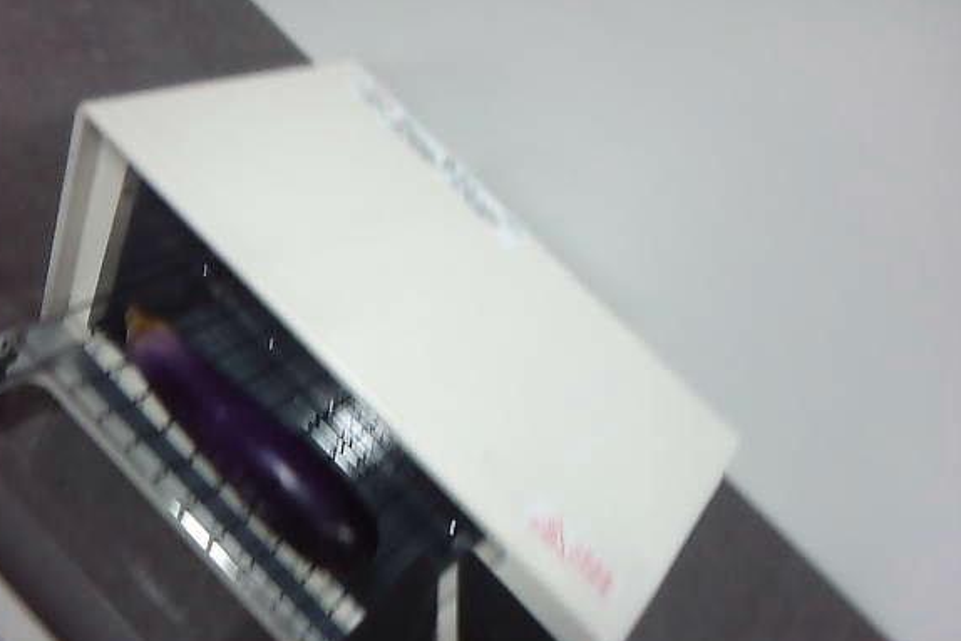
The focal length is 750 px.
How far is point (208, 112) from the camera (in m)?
0.413
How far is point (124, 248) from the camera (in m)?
0.444
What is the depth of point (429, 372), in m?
0.374
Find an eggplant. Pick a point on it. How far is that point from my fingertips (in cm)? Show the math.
Where the fingertips would meet: at (449, 575), depth ≈ 12.3 cm
Eggplant: at (293, 487), depth ≈ 41.4 cm
Ahead = object depth - fingertip depth = 41.4 - 12.3 = 29.1 cm
Right of the fingertips ≈ -8.3 cm
Down from the fingertips ≈ 2.2 cm
Distance = sqrt(ahead^2 + right^2 + down^2) = sqrt(29.1^2 + (-8.3)^2 + 2.2^2) = 30.3 cm
